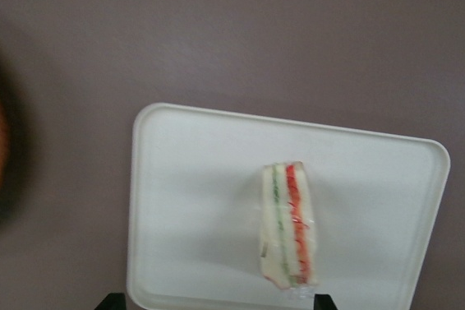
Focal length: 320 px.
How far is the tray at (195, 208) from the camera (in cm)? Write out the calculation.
Real span ≈ 38.8 cm
Edge pixels: (130, 203), (428, 244)
Span in the image = √((428 − 130)² + (244 − 203)²) = 301 px
Distance from the camera = focal length × real span / span in the image = 320 × 38.8 / 301 = 41.2 cm
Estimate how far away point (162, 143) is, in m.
0.378
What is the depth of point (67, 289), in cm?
42.3
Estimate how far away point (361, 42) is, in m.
0.358
